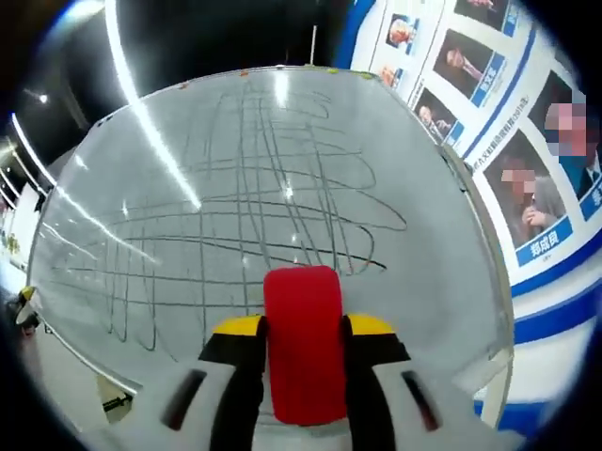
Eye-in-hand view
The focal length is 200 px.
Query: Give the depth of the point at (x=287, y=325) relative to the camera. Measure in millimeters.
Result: 99
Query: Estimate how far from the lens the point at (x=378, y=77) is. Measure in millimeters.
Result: 364
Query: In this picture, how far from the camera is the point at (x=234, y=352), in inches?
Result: 2.8
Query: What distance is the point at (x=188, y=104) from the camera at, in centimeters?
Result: 26.8
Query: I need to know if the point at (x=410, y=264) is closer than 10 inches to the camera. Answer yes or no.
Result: yes
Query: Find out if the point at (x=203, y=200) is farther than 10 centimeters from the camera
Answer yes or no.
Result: yes
